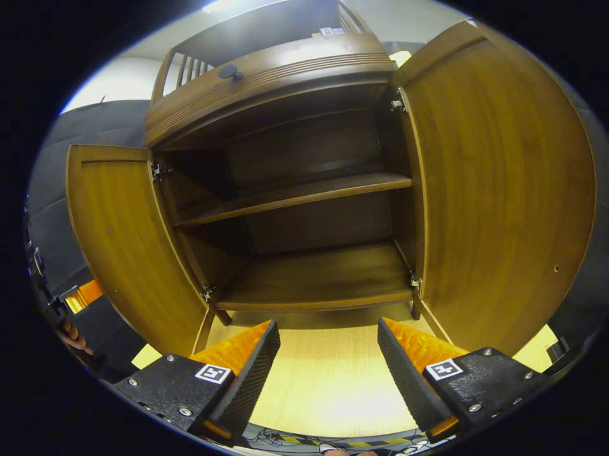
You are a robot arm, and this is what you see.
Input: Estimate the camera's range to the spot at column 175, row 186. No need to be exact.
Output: ~35 cm.
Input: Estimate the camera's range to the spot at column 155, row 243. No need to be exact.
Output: ~30 cm.
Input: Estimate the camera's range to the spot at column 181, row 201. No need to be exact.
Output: ~37 cm.
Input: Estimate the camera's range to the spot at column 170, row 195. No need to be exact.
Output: ~34 cm.
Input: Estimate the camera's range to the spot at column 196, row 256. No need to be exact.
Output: ~38 cm.
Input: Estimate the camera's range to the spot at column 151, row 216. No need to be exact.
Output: ~29 cm.
